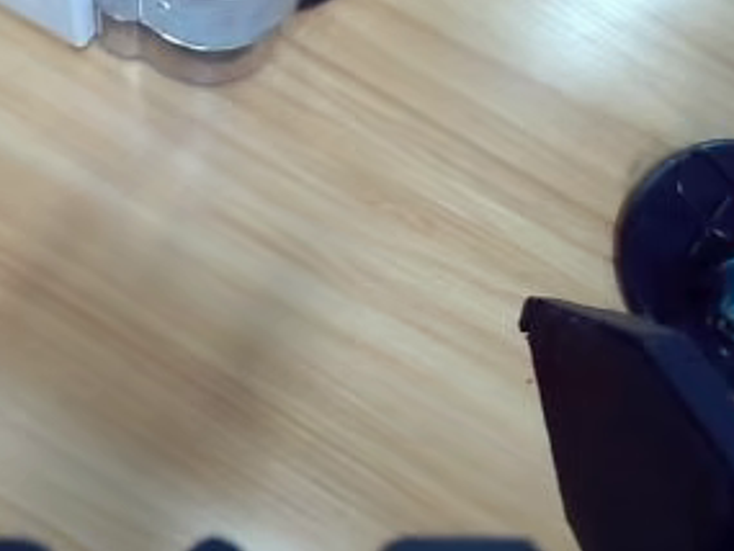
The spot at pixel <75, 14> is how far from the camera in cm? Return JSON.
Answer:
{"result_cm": 28.6}
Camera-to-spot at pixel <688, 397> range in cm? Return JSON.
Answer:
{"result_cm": 8.9}
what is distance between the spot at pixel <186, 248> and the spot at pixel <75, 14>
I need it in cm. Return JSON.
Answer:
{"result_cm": 9.7}
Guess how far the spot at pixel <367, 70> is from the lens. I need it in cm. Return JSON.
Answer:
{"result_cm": 34.1}
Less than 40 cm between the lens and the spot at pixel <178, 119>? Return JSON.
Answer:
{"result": true}
